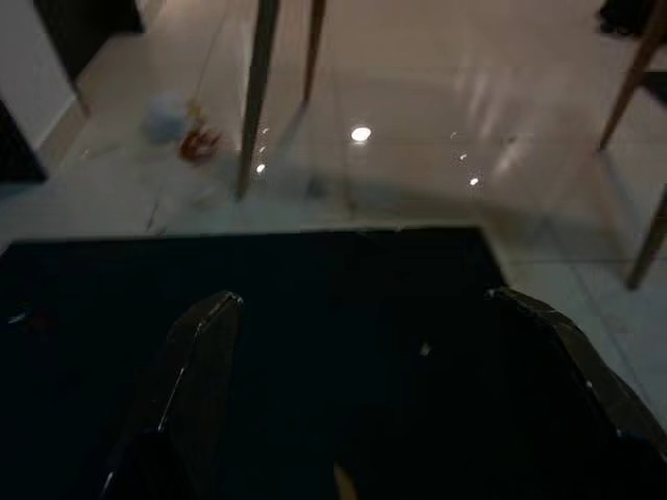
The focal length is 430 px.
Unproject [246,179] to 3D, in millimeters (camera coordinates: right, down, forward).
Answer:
(-246, -191, 1170)

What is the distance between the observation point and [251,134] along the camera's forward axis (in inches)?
42.04

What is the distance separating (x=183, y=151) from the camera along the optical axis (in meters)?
1.315

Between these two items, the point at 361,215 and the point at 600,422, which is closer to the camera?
the point at 600,422

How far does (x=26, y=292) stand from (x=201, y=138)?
650 mm

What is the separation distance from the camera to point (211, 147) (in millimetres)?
1334

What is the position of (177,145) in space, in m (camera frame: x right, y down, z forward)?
(-0.506, -0.331, 1.358)

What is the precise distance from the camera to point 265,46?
0.943 meters

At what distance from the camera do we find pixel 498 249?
111.4cm

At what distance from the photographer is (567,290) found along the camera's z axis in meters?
1.038

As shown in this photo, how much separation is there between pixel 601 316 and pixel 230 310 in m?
1.111

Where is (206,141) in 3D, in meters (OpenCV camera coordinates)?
(-0.409, -0.341, 1.346)

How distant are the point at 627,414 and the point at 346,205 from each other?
114.8 cm

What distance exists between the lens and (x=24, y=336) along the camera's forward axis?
0.915m

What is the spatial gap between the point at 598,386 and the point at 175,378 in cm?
7.1

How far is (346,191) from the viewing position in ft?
4.090

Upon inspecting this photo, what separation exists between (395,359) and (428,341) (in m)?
0.089

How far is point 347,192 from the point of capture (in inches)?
48.95

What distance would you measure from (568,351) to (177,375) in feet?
0.227

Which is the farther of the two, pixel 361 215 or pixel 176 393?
pixel 361 215
